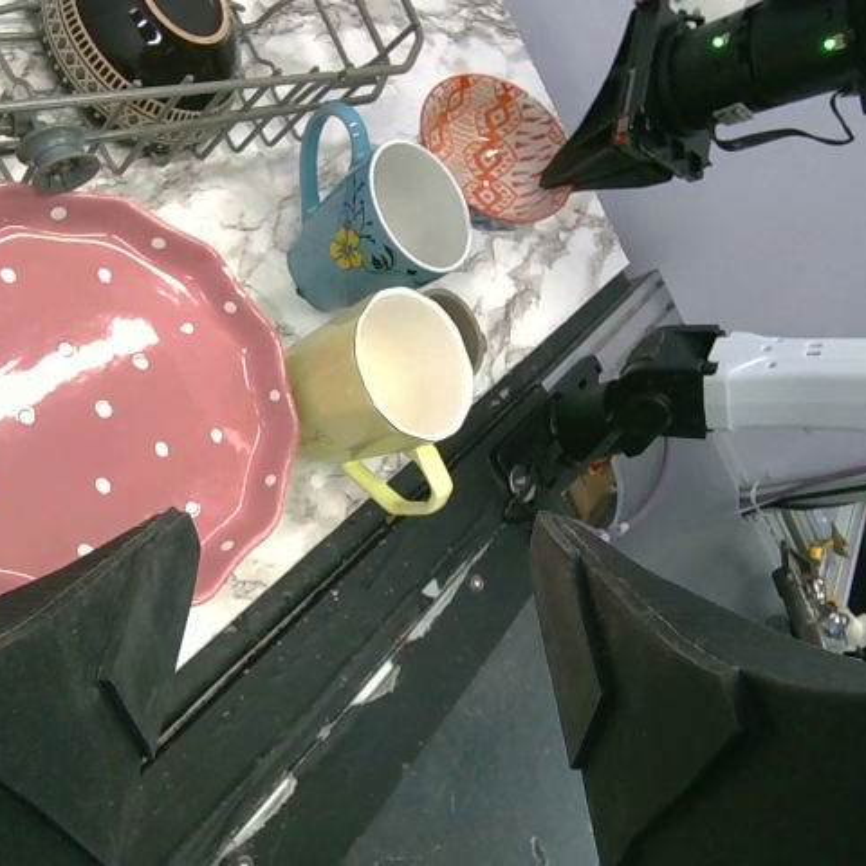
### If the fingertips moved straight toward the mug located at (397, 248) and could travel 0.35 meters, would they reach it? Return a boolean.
True

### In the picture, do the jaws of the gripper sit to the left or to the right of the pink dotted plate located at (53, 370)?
Right

